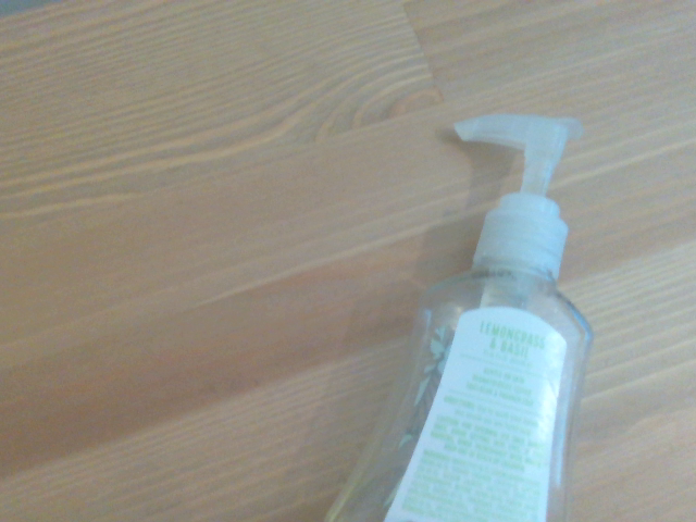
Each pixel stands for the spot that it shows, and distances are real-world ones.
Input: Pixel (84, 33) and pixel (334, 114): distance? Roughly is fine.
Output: 4in
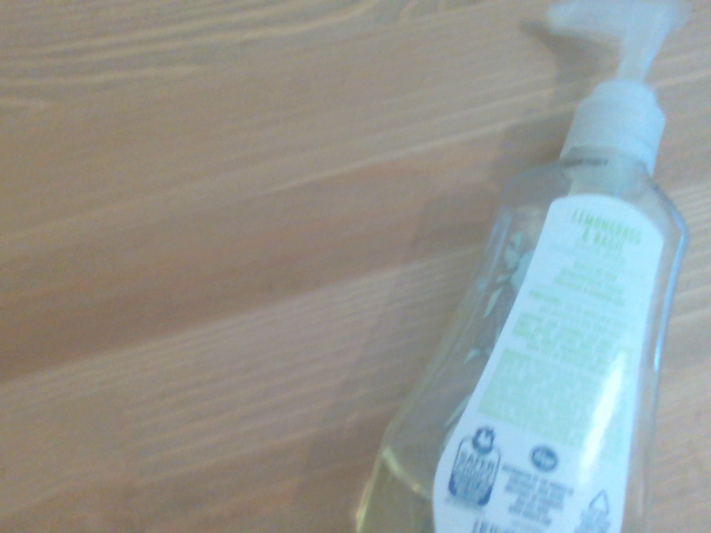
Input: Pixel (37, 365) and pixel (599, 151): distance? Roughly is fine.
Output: 7in
